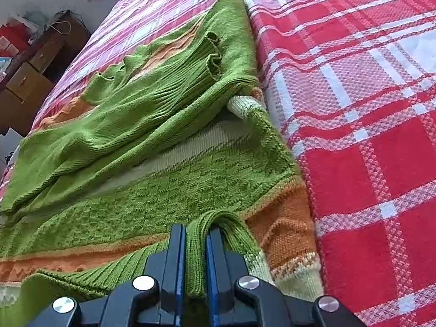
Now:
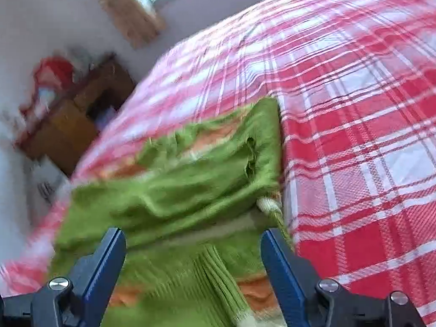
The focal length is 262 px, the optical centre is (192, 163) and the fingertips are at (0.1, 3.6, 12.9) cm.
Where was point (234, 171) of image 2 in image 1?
[193, 75]
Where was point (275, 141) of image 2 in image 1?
[246, 34]
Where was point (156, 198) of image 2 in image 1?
[97, 129]
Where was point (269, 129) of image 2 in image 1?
[236, 21]
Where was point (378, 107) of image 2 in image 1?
out of view
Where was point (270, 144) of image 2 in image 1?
[239, 36]
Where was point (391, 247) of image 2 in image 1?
out of view
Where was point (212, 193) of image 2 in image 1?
[165, 107]
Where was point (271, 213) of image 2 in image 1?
[251, 114]
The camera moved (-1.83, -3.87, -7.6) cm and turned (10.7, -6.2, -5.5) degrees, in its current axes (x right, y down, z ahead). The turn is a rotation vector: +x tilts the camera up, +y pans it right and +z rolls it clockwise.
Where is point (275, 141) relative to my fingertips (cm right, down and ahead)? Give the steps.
Same point in image 1: (246, 34)
Lens distortion: too large to triangulate
Depth by eye ≈ 27.1 cm
Right of the camera ≈ 9.0 cm
Down from the camera ≈ -2.4 cm
Offset = (right, down, depth) - fingertips = (9.0, -2.4, 27.1) - (0.1, 3.6, 12.9) = (8.9, -6.0, 14.2) cm
If I closed now, would that point be between the fingertips? no
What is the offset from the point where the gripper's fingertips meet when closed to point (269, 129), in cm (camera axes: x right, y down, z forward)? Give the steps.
Same point in image 1: (236, 21)
Lens distortion: too large to triangulate
Depth by eye ≈ 28.8 cm
Right of the camera ≈ 8.9 cm
Down from the camera ≈ -4.0 cm
Offset = (right, down, depth) - fingertips = (8.9, -4.0, 28.8) - (0.1, 3.6, 12.9) = (8.8, -7.6, 15.9) cm
If I closed now, would that point be between the fingertips? no
